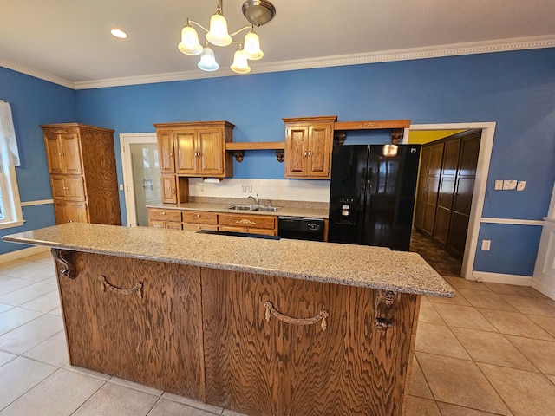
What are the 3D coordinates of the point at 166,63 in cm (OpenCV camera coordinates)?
(-160, -207, 339)

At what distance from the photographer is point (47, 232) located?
1546 millimetres

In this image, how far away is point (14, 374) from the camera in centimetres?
164

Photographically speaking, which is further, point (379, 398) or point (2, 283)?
point (2, 283)

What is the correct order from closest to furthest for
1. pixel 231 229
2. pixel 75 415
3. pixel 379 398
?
pixel 379 398
pixel 75 415
pixel 231 229

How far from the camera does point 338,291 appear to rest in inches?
43.3

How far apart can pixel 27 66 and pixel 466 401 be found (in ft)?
20.4

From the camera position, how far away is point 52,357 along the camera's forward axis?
1.79 meters

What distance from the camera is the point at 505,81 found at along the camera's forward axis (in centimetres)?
279

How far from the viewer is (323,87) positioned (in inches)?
130

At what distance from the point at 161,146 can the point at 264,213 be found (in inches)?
77.7

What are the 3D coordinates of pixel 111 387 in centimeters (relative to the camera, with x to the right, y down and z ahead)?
(-108, 117, 154)

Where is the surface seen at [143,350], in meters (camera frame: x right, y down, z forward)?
(-0.84, 0.90, 1.48)

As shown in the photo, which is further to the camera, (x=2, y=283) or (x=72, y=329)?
(x=2, y=283)

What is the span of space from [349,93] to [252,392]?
342 centimetres

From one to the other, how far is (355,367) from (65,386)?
1.85 m

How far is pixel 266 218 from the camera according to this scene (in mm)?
3170

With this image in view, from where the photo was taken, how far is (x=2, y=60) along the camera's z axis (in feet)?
10.6

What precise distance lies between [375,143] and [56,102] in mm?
5153

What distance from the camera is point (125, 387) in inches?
60.6

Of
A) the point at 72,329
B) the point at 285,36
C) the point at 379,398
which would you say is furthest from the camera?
the point at 285,36

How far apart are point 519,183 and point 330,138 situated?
2330mm
